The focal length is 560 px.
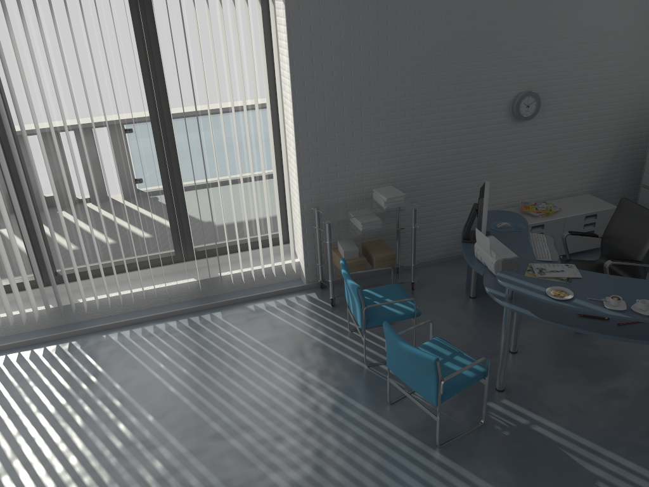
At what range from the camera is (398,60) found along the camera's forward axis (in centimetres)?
482

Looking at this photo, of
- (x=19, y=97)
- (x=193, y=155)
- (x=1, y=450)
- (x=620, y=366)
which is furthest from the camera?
(x=193, y=155)

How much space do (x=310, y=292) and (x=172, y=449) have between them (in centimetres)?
212

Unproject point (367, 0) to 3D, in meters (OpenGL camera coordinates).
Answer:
(0.35, 1.97, -4.55)

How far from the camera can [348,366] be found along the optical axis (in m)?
4.33

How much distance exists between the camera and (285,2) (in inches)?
172

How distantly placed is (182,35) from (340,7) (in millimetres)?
1366

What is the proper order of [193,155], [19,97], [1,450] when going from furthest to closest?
[193,155] → [19,97] → [1,450]

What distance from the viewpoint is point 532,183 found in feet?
19.0

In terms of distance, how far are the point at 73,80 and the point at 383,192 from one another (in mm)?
2784

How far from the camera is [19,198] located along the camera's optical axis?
4.84m

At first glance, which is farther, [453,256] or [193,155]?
[453,256]

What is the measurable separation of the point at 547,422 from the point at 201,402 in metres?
2.38

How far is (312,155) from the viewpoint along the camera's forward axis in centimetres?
493

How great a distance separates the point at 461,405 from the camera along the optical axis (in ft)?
12.7

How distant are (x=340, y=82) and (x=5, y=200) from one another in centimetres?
306

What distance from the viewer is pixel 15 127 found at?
4.68m

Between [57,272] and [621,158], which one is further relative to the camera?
[621,158]

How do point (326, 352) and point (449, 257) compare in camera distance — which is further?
point (449, 257)

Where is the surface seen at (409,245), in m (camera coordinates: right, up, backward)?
(0.85, -0.02, -5.62)

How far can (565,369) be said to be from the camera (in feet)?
13.7

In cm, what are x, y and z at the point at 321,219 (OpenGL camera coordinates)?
(-3, 23, -521)

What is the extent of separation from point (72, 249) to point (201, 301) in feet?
4.20
